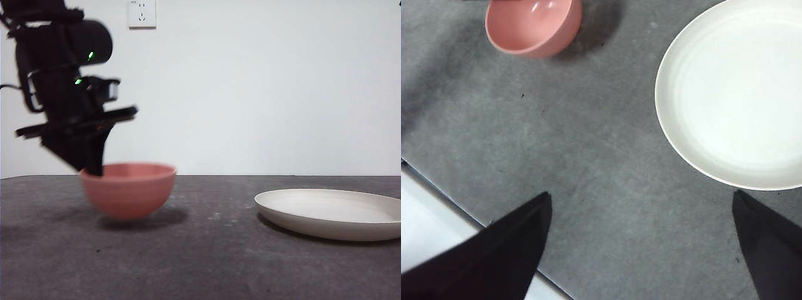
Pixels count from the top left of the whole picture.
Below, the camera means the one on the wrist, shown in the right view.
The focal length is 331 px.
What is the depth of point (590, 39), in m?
0.42
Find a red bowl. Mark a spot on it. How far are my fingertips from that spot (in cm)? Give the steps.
Where the fingertips would meet: at (644, 202), depth ~ 12.3 cm
Red bowl: at (537, 9), depth ~ 44.2 cm
Ahead = object depth - fingertip depth = 44.2 - 12.3 = 31.9 cm
Right of the fingertips ~ -14.0 cm
Down from the fingertips ~ -18.0 cm
Total distance = sqrt(ahead**2 + right**2 + down**2) = sqrt(31.9**2 + (-14.0)**2 + (-18.0)**2) = 39.2 cm
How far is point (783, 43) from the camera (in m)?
0.34
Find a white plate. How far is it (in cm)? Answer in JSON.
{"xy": [765, 87], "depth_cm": 32.6}
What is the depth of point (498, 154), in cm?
40.5
